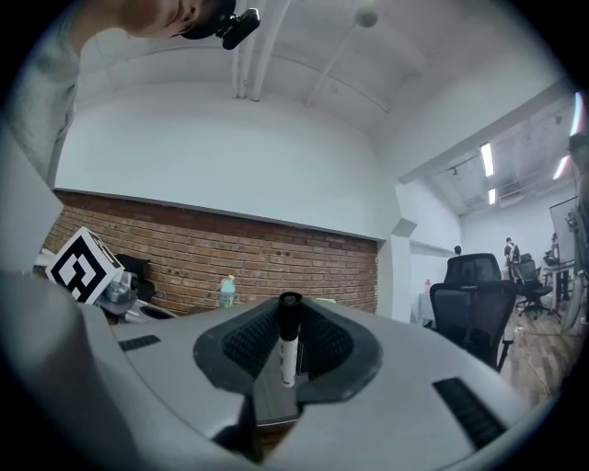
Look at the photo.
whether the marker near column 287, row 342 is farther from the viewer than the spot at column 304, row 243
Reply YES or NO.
NO
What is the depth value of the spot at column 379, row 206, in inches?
approximately 55.7 inches
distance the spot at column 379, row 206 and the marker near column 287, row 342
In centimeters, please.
approximately 168.5 centimeters
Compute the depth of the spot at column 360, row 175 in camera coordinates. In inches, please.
approximately 55.8 inches
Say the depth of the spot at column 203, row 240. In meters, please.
approximately 0.909 meters
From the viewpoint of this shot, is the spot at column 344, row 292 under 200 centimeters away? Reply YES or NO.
YES
